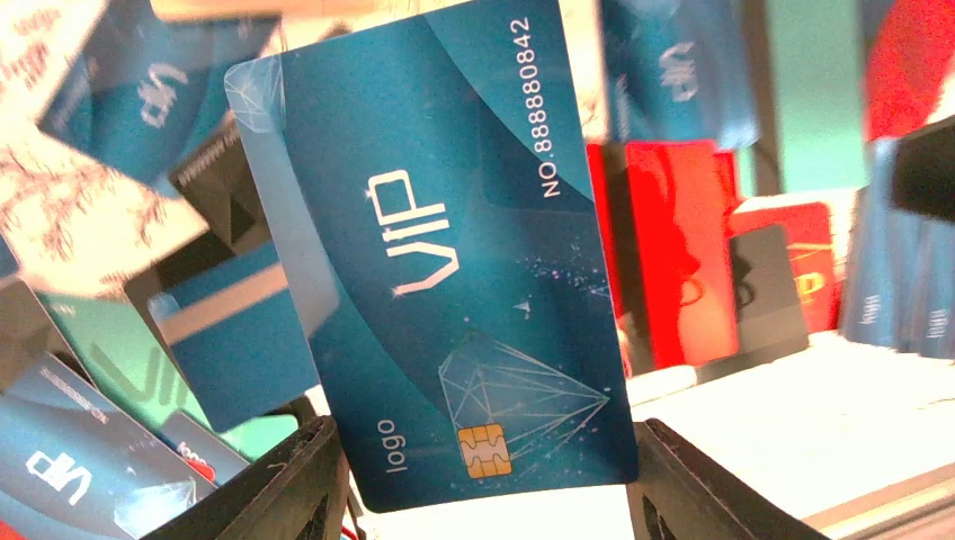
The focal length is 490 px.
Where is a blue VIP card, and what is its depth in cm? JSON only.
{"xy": [416, 152], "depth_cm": 7.8}
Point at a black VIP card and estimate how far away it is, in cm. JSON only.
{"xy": [30, 336], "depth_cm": 16.9}
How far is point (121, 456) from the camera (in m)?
0.170
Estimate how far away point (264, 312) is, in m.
0.175
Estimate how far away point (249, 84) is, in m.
0.078
